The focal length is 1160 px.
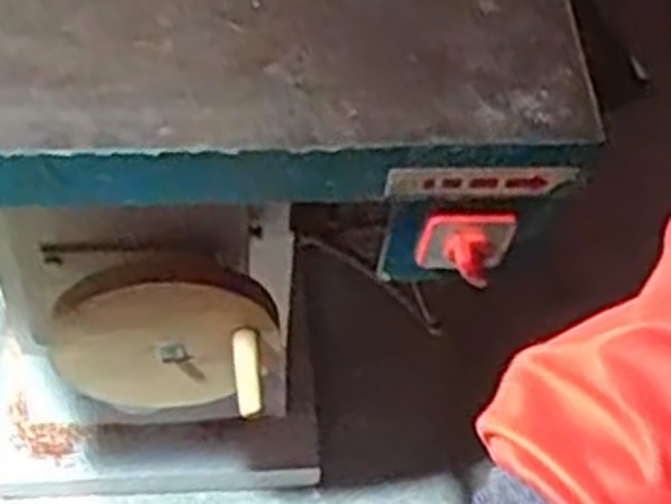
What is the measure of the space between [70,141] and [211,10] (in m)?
0.138

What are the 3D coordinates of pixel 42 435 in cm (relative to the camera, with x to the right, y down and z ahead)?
(-35.5, 22.1, 137.2)

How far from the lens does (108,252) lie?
0.980 metres

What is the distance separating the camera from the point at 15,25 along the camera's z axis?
721 mm

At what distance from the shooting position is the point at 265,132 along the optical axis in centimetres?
71.0

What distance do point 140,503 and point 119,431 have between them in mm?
92

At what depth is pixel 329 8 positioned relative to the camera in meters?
0.778

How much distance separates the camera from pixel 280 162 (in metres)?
0.722

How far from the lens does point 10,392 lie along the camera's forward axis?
1445 mm

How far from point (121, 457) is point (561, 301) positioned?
891 millimetres

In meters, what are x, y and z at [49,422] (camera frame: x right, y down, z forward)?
(-0.348, 0.207, 1.385)

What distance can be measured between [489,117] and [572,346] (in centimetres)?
36.7

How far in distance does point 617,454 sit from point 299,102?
1.362ft

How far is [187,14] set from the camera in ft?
2.496

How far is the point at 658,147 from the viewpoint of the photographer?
2043 mm

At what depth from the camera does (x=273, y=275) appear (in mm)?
1244

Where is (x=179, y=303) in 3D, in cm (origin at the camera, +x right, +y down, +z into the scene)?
(-12.6, 4.2, 93.1)
